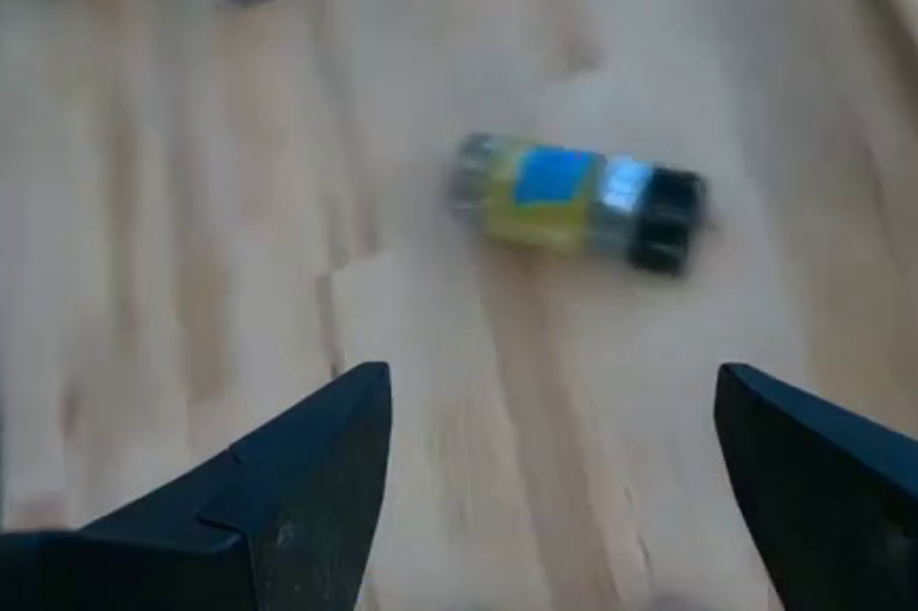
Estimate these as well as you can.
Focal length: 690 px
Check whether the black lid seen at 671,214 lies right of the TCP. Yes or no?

Yes

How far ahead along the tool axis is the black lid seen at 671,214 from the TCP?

16 centimeters

